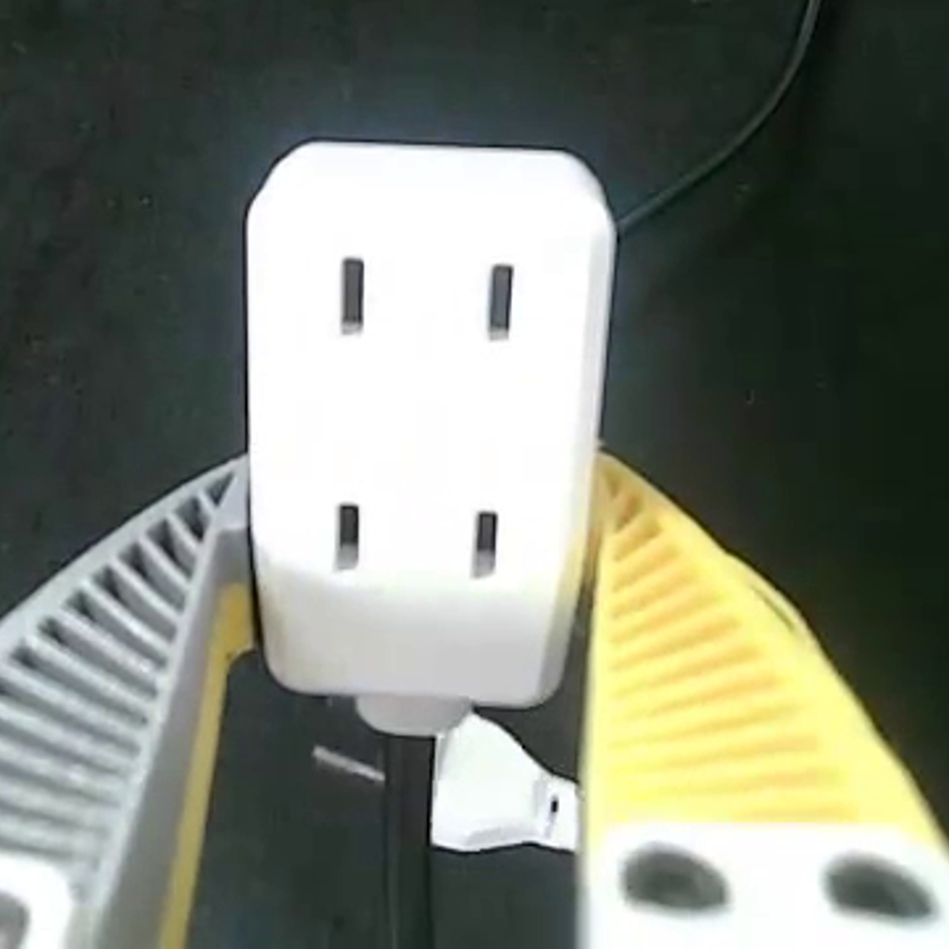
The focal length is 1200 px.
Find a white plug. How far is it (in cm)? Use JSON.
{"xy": [428, 283], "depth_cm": 10.4}
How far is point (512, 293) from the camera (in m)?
0.104
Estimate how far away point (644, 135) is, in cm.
21.6
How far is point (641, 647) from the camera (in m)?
0.098
